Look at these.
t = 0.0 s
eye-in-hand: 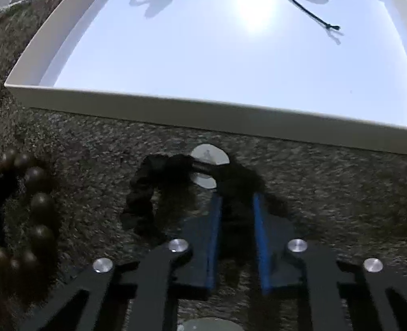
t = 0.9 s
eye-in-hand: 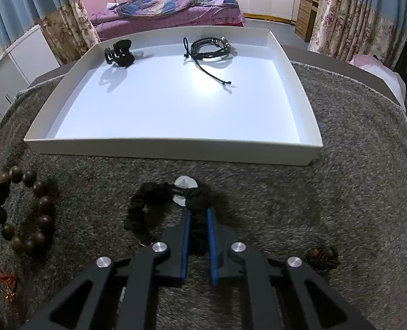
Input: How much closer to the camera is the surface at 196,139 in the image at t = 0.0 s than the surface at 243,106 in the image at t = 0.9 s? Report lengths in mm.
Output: 42mm
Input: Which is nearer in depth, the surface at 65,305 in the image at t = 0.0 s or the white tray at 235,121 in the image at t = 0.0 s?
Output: The surface at 65,305 in the image at t = 0.0 s
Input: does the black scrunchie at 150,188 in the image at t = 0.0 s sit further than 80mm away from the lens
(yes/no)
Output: Yes
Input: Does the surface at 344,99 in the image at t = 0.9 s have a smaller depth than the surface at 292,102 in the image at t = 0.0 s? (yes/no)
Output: No
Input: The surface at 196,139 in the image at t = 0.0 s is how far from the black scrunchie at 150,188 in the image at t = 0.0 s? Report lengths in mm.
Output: Approximately 40mm
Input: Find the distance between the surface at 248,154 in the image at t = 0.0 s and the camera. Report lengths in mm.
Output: Approximately 141mm
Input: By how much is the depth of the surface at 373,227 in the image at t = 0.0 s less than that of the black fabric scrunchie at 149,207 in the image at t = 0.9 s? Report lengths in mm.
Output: 29mm
